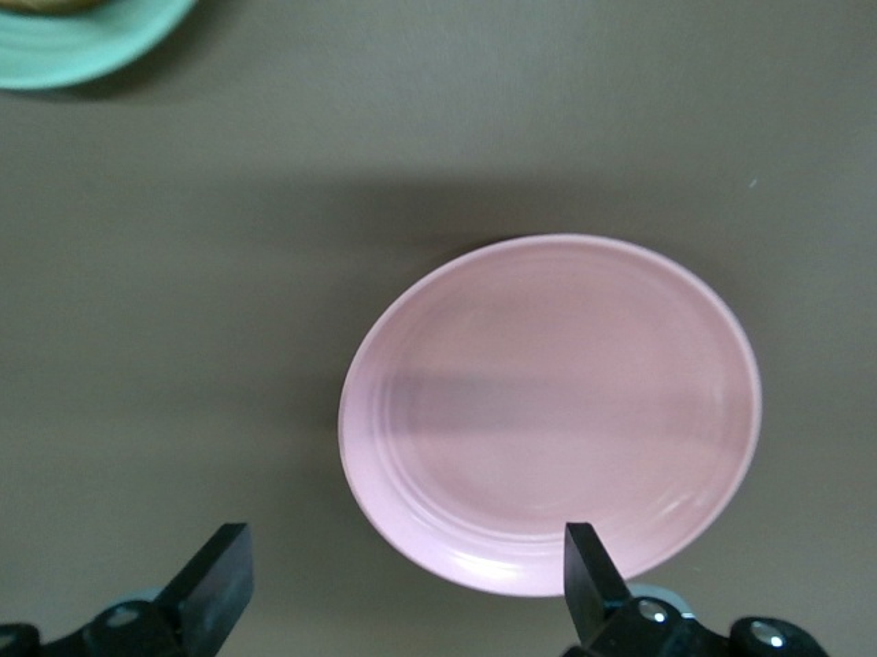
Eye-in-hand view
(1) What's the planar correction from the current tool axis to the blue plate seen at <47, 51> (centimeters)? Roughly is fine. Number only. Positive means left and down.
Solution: 14, -17
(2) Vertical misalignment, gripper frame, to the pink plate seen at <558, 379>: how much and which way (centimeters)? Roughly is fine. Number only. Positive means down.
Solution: -3
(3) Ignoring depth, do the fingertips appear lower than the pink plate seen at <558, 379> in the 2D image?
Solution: yes
